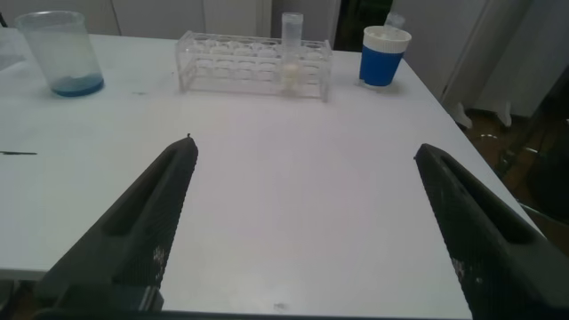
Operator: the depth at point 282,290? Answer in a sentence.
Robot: Along the camera's viewing axis, point 282,290 is 229 mm out.
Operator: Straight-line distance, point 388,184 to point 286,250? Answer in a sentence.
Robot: As the crow flies, point 388,184 to point 286,250 is 148 mm.
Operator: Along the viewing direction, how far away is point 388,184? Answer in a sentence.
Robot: In this image, the depth of point 388,184 is roughly 330 mm.
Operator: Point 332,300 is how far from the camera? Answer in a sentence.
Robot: Point 332,300 sits 225 mm from the camera.
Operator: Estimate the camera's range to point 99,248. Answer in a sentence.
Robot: The camera sees point 99,248 at a depth of 69 mm.
